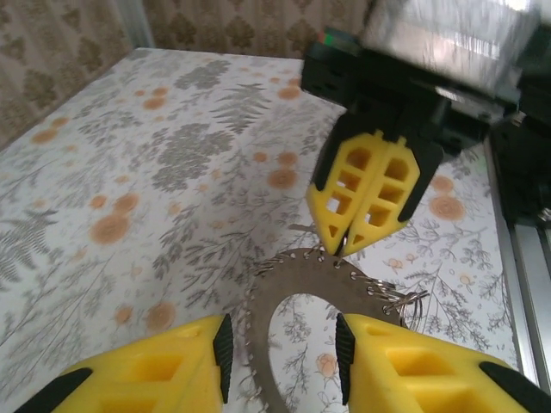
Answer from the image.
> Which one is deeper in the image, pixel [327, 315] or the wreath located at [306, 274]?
pixel [327, 315]
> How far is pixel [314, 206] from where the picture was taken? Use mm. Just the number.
164
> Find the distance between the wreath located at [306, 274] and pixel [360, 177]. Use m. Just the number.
0.066
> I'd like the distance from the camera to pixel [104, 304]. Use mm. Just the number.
333
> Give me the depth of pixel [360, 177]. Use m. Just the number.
0.157
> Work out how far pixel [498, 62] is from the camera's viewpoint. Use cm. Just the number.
9.0
